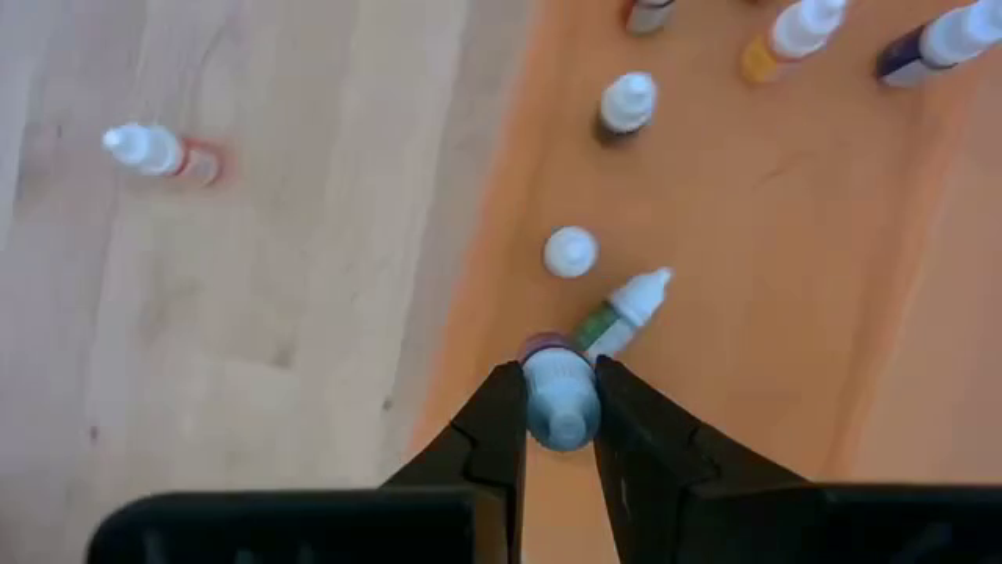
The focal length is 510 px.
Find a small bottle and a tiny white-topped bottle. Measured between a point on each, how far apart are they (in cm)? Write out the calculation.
Small bottle: pixel (955, 38), depth ≈ 16.9 cm
Tiny white-topped bottle: pixel (144, 148), depth ≈ 18.3 cm
Gap in the image plane ≈ 28.5 cm
Depth gap = 18.3 − 16.9 = 1.4 cm
Straight-line distance = √(gap in the image plane² + depth gap²) = √(28.5² + 1.4²) = 28.5 cm
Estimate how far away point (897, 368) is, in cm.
20.9
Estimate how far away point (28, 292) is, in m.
0.230
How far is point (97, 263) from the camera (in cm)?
22.8
